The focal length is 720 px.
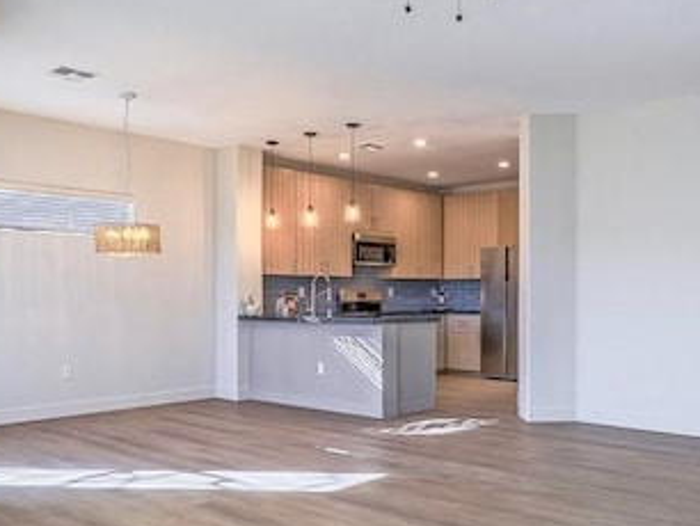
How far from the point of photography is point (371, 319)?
310 inches

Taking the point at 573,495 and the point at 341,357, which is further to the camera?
the point at 341,357

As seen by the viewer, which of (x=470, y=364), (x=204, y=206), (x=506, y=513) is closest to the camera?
(x=506, y=513)

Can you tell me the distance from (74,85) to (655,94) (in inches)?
181

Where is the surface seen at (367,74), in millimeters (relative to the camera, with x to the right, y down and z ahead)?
(151, -1369, 5398)

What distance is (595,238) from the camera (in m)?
6.33

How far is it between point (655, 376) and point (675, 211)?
1410 millimetres

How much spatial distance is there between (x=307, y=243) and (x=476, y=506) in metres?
5.60

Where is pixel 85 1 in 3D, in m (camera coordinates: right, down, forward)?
(-1.40, -1.41, 4.24)

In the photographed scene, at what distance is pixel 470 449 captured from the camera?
5.33 m

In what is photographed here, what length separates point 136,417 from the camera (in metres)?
7.03

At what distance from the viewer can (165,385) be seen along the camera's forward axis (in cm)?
791

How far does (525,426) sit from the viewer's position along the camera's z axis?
619cm

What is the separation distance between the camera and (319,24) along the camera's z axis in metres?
4.41

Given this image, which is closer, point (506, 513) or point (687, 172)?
point (506, 513)

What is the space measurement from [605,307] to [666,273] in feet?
2.12

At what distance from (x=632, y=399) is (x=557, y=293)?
3.76 feet

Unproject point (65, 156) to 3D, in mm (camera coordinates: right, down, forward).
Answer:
(-2593, -969, 7204)

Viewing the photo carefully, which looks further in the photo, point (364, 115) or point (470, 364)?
point (470, 364)

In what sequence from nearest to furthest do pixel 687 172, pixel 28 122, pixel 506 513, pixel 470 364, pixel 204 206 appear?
pixel 506 513 < pixel 687 172 < pixel 28 122 < pixel 204 206 < pixel 470 364

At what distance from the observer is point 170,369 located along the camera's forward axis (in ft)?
26.1

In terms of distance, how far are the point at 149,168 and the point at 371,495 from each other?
190 inches

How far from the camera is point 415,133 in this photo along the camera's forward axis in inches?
288
